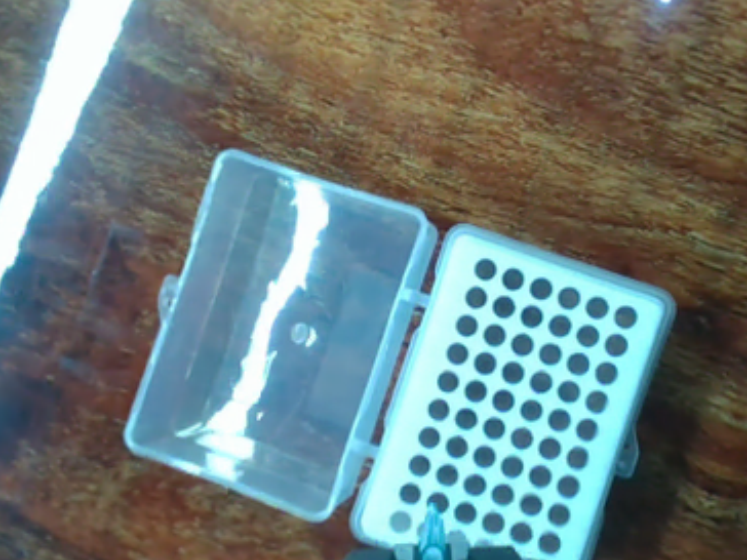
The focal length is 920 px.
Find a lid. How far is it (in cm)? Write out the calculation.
Location: (257, 409)
Edges: (230, 487), (329, 182)
Span in pixels = sqrt((329 - 230)**2 + (487 - 182)**2) = 321 px
Physical span ~ 12.9 cm
Distance from the camera = focal length * physical span / span in pixels = 920 * 12.9 / 321 = 37.0 cm
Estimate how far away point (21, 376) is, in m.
0.394
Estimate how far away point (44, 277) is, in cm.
39.4
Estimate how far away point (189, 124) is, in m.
0.391
